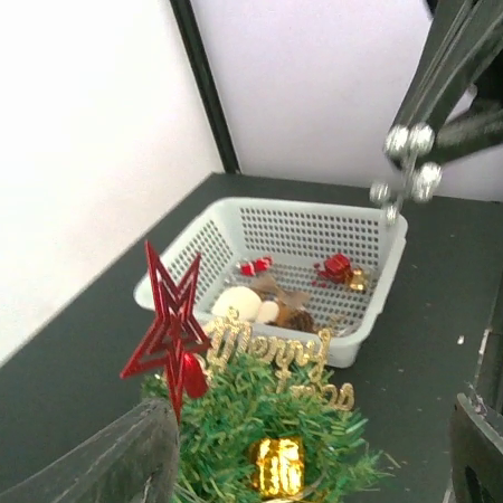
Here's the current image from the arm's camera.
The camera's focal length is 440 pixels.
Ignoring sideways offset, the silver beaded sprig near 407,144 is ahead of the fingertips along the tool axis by 9.1 centimetres.
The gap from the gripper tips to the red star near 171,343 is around 13.4 centimetres.
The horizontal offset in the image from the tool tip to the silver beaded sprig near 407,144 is 3.2 centimetres right.
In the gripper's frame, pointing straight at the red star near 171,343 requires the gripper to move down.
